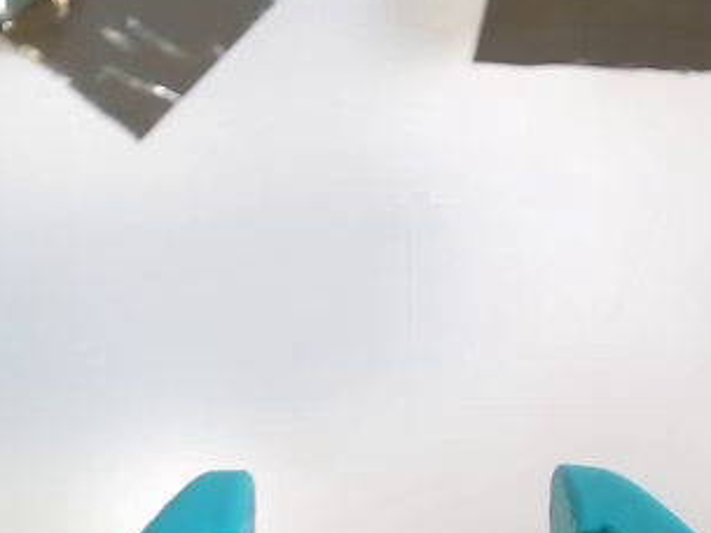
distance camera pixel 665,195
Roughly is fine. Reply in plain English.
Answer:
From the viewpoint of this photo, pixel 665,195 is 178 millimetres away.
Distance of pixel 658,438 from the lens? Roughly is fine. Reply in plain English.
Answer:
The z-distance from the camera to pixel 658,438 is 219 millimetres.
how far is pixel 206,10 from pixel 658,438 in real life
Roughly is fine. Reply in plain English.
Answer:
The distance separating pixel 658,438 and pixel 206,10 is roughly 149 millimetres.
